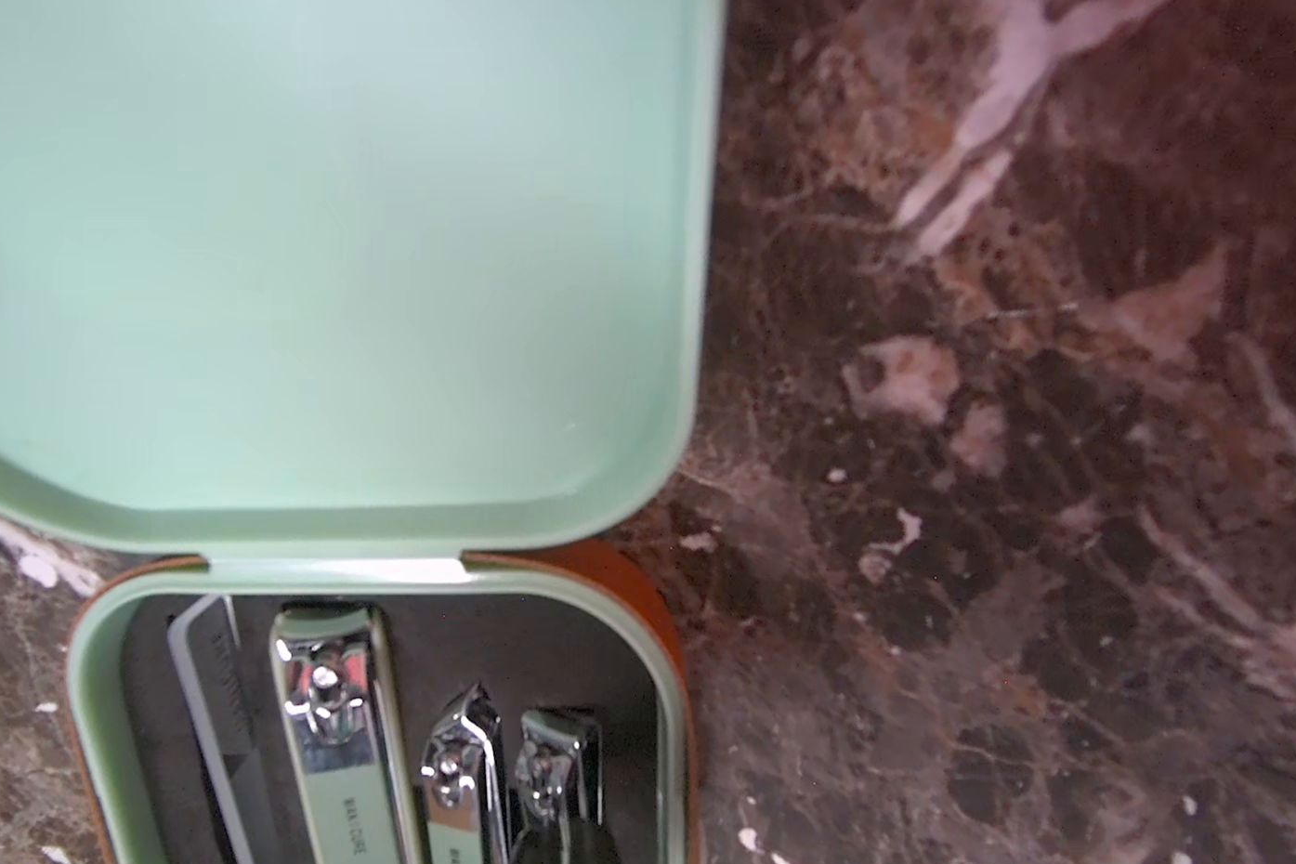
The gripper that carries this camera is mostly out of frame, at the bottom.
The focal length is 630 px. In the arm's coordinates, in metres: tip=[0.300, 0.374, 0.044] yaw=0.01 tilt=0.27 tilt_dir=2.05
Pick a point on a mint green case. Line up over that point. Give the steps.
Mint green case: at (220, 237)
Where the gripper would land: (566, 818)
Error right in the picture ≈ -0.035 m
Error up in the picture ≈ 0.081 m
Picture right, in the arm's axes = (cos(yaw), sin(yaw)) = (cos(0.01), sin(0.01)) = (1.000, 0.010)
Picture up, in the arm's axes = (-sin(yaw), cos(yaw)) = (-0.010, 1.000)
Move = error right × picture right + error up × picture up = -0.035 × (1.000, 0.010) + 0.081 × (-0.010, 1.000) = (-0.036, 0.081) m
Target = tip + move = (0.300, 0.374) + (-0.036, 0.081) = (0.264, 0.455) m
Distance to move = √((-0.036)² + 0.081²) = 0.089 m
Already lined up (within 0.02 m)? 0.089 ≥ 0.02, so no
